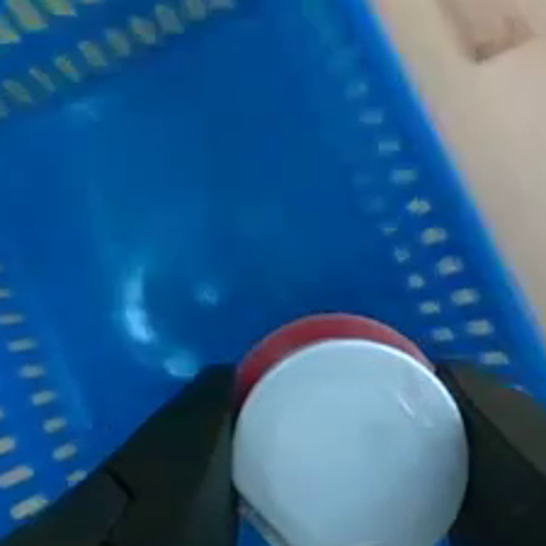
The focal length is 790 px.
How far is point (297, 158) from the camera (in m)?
0.206
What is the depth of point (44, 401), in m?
0.190
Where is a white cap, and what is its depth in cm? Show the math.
Position in the image: (348, 435)
Opposite edges: (267, 373), (437, 542)
Apparent size = √((437 - 267)² + (542 - 373)²) = 240 px
Actual size ≈ 2.7 cm
Depth = focal length · actual size / apparent size = 790 · 2.7 / 240 = 8.9 cm
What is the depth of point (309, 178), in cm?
20.5
